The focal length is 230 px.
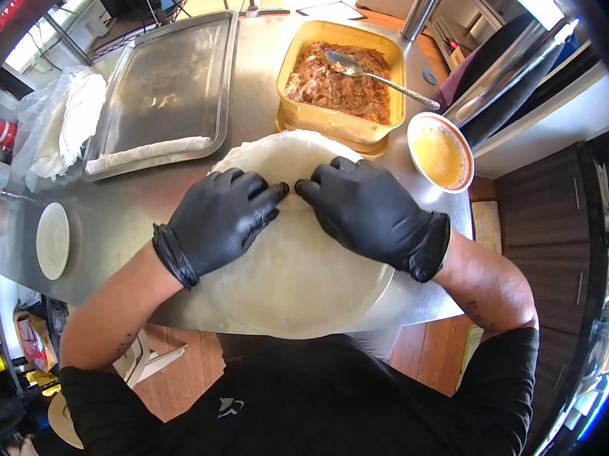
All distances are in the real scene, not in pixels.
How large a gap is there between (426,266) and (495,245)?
150.5 cm

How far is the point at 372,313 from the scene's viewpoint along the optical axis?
449mm

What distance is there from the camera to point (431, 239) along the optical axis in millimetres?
189

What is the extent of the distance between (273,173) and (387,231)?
5.74 inches

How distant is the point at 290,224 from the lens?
0.900ft

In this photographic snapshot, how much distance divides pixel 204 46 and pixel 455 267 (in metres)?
0.53

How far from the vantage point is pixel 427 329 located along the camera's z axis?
108.8 centimetres

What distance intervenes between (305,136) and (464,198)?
0.888 ft

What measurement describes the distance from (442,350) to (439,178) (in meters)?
1.34

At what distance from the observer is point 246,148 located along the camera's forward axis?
0.858 ft

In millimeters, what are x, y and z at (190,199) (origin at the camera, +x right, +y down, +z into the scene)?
(-111, -28, 208)

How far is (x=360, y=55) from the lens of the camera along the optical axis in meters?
0.28

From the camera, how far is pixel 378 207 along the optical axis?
19.7 centimetres

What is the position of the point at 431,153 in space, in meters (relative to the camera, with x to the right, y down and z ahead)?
(0.192, -0.111, 0.303)

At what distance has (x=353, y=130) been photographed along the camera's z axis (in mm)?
273

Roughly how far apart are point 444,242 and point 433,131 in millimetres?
212

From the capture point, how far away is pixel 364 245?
20.5 centimetres

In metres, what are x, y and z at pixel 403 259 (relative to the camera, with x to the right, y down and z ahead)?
(0.091, 0.028, 0.198)
